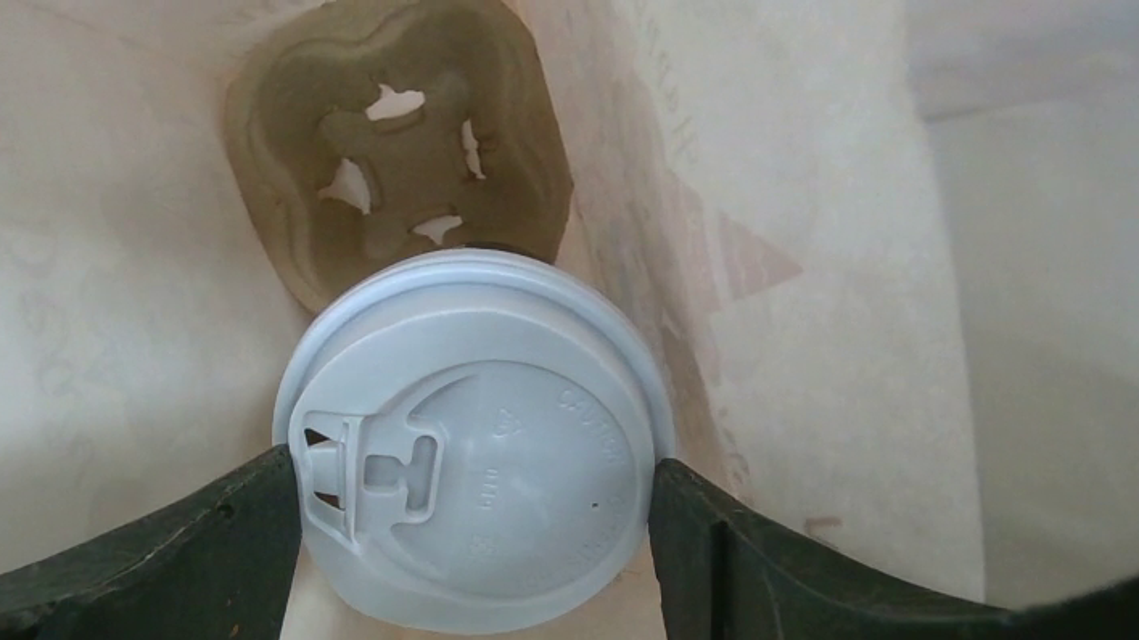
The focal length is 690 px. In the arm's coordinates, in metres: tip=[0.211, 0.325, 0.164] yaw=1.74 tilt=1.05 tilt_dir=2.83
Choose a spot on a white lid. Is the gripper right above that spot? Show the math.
White lid: pixel (473, 426)
Spot straight below the gripper: (475, 465)
Gap right in the picture ≈ -0.009 m
Gap up in the picture ≈ 0.010 m
Picture right, in the arm's axes = (cos(yaw), sin(yaw)) = (cos(1.74), sin(1.74)) = (-0.168, 0.986)
Picture up, in the arm's axes = (-sin(yaw), cos(yaw)) = (-0.986, -0.168)
Move = gap right · picture right + gap up · picture up = -0.009 · (-0.168, 0.986) + 0.010 · (-0.986, -0.168) = (-0.008, -0.011) m
New position = tip + move = (0.211, 0.325) + (-0.008, -0.011) = (0.203, 0.314) m
Distance to move = √((-0.008)² + (-0.011)²) = 0.014 m
Lined up (within 0.02 m)? 0.014 < 0.02, so yes
